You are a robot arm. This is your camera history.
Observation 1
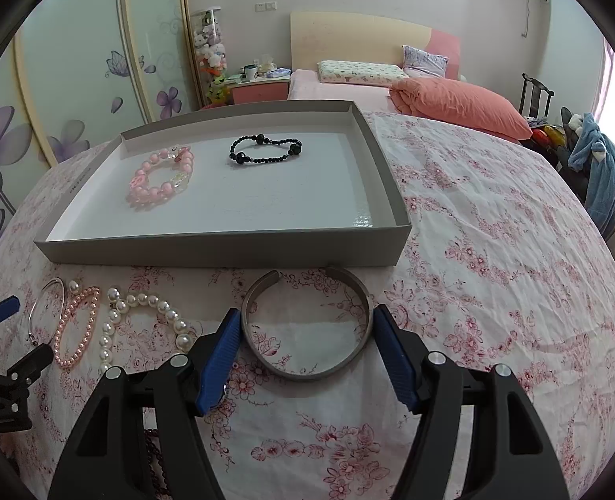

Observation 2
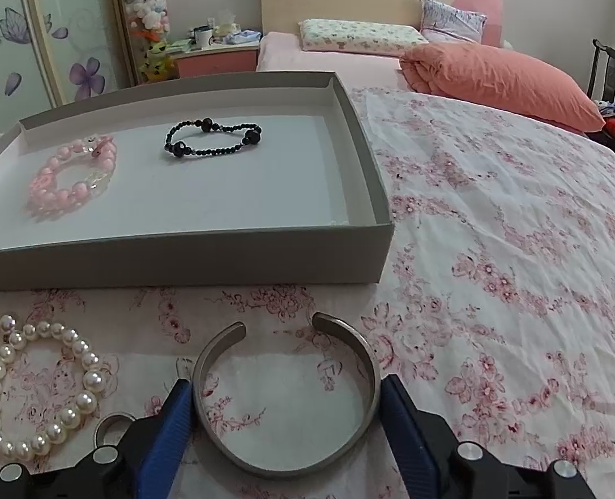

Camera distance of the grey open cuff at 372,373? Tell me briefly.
Around 0.122 metres.

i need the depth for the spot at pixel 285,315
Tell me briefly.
Roughly 0.143 metres.

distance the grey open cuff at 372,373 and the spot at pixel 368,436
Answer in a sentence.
It's about 0.024 metres.

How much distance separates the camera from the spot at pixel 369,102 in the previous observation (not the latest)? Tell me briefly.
Close to 1.138 metres.

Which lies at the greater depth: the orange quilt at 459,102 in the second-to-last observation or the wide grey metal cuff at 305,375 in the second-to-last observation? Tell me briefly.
Farther: the orange quilt

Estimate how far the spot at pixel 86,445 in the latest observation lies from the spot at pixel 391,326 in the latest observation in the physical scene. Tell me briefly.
Approximately 0.133 metres.

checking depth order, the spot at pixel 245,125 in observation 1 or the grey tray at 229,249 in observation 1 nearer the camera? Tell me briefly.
The grey tray at 229,249 in observation 1, it seems.

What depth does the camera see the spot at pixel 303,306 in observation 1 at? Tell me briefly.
0.129 metres.

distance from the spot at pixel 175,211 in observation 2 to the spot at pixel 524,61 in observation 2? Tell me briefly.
approx 1.332 metres

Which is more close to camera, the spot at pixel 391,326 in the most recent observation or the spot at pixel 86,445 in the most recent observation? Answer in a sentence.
It's the spot at pixel 86,445 in the most recent observation.

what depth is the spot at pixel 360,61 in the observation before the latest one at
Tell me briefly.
Somewhere near 1.543 metres.

